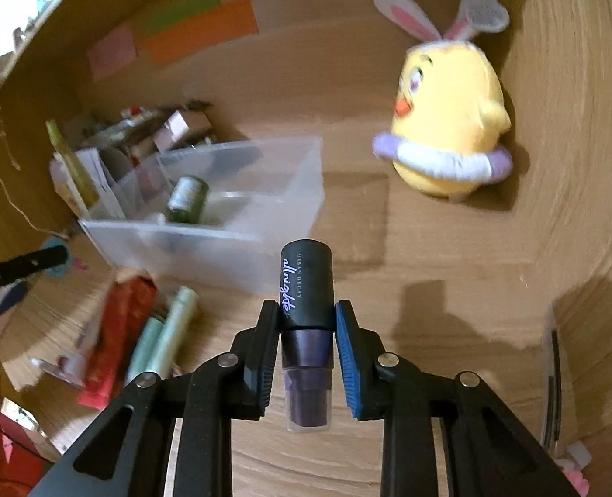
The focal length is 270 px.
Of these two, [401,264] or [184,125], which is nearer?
[401,264]

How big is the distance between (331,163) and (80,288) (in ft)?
1.337

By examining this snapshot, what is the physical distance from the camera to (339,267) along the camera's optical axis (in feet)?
0.777

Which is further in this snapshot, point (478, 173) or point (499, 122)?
point (478, 173)

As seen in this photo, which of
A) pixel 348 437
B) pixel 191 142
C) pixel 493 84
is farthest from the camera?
pixel 191 142

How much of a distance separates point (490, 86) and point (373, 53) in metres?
0.187

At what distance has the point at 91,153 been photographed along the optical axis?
30.0 centimetres

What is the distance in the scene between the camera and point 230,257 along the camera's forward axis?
0.647 ft

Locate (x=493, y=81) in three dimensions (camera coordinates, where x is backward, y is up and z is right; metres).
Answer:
(-0.169, 0.154, 0.175)

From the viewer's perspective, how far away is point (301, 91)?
35.4cm

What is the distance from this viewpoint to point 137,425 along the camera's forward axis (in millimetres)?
47

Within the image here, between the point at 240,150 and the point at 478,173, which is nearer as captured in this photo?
the point at 478,173

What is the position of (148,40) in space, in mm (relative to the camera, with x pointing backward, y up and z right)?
(-304, 363, -277)

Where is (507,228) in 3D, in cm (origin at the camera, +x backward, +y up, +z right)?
(-23.2, 2.1, 21.8)

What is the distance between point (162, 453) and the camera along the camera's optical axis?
5.0 centimetres

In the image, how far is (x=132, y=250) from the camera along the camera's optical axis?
0.244 m

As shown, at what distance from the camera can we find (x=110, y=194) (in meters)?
0.274

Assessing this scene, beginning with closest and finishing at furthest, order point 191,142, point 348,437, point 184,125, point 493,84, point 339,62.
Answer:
point 348,437 < point 493,84 < point 339,62 < point 184,125 < point 191,142

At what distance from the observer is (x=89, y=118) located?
1.327 feet

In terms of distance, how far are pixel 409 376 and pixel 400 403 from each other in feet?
0.040

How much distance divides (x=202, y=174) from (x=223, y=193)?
4.1 centimetres

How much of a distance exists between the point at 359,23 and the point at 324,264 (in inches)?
13.57

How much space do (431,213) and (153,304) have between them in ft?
0.964
